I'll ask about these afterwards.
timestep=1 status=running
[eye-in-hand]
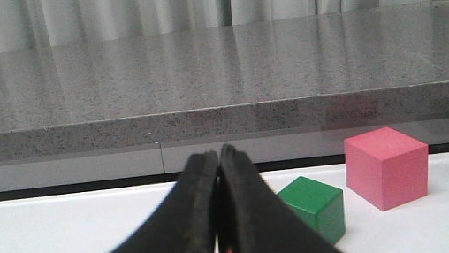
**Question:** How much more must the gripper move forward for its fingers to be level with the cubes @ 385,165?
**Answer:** It's 29 cm.

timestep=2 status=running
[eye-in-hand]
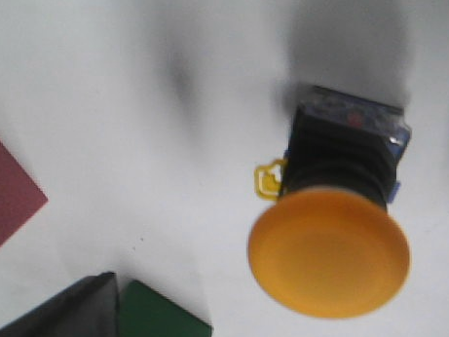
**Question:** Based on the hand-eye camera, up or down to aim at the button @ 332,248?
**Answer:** Shift up.

